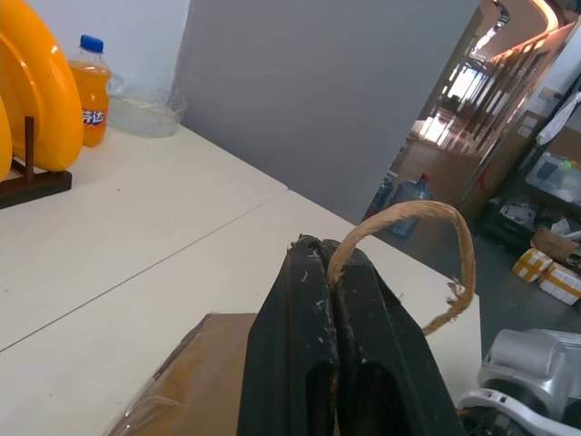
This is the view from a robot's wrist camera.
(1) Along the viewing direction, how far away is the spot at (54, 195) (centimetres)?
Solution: 41.4 centimetres.
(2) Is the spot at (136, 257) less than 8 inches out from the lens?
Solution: No.
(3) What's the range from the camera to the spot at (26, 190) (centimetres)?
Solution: 38.2 centimetres.
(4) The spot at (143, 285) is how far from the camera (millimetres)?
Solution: 351 millimetres.
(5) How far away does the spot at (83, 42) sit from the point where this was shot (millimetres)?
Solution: 477 millimetres.
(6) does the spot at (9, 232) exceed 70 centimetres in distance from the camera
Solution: No.
